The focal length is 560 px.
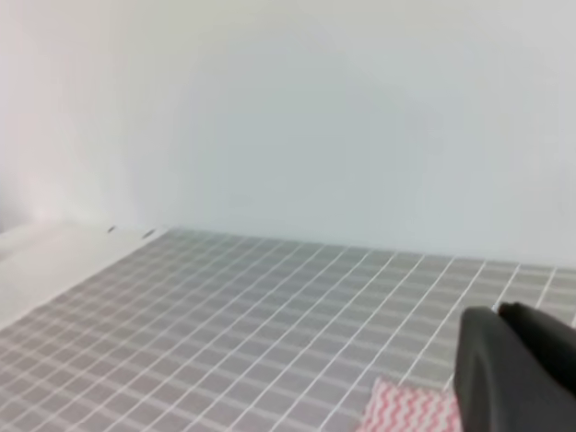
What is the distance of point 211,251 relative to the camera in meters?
1.102

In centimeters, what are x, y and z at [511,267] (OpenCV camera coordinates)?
(31.8, 7.4, 81.1)

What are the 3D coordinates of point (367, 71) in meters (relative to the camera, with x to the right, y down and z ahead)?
(0.116, -0.212, 0.836)

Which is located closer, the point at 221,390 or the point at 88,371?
the point at 221,390

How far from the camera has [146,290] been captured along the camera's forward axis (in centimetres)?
99.4

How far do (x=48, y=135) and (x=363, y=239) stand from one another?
821 mm

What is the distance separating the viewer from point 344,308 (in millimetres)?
802

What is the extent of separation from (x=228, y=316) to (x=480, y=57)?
1.657 feet

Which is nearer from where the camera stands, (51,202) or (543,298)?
(543,298)

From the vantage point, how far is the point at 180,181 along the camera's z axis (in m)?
1.165

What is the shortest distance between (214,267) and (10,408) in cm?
40.2

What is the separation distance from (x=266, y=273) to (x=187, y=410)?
13.24 inches

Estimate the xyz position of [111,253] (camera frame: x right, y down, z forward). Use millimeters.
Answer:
(-375, 81, 1190)

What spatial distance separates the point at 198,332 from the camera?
0.820 metres

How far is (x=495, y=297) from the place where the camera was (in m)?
0.749

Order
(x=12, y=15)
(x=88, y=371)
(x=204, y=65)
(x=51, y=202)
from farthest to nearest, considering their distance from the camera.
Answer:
(x=51, y=202) > (x=12, y=15) > (x=204, y=65) > (x=88, y=371)

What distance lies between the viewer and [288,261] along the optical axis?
98.4cm

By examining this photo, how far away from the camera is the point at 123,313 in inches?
36.62

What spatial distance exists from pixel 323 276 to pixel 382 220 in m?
0.136

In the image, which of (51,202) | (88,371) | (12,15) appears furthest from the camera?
(51,202)

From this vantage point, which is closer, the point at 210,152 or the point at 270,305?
the point at 270,305

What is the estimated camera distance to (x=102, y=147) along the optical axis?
1.244 meters

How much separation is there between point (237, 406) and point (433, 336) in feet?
0.836
